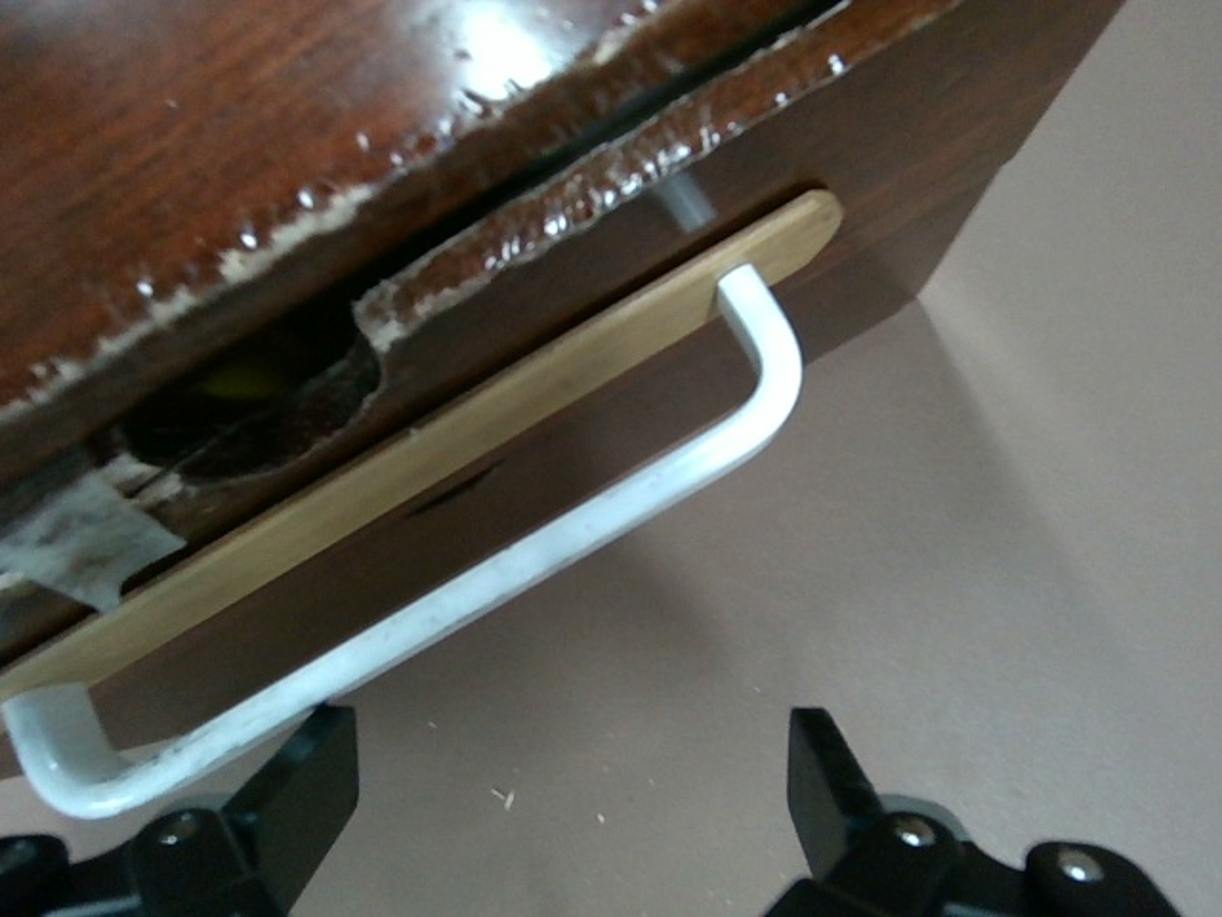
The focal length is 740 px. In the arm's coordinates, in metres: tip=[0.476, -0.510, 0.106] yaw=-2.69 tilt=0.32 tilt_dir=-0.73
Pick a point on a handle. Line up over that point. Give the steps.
Handle: at (73, 768)
Going straight down, the gripper lands at: (629, 695)
Gap right in the picture: about -0.086 m
Gap up in the picture: about 0.003 m
Picture right, in the arm's axes = (cos(yaw), sin(yaw)) = (cos(-2.69), sin(-2.69)) = (-0.900, -0.436)
Picture up, in the arm's axes = (-sin(yaw), cos(yaw)) = (0.436, -0.900)
Move = gap right * picture right + gap up * picture up = -0.086 * (-0.900, -0.436) + 0.003 * (0.436, -0.900) = (0.079, 0.035) m
Target = tip + move = (0.476, -0.510) + (0.079, 0.035) = (0.555, -0.475) m
Length of the move = sqrt(0.079^2 + 0.035^2) = 0.086 m
Already lined up (within 0.02 m)? 0.086 >= 0.02, so no
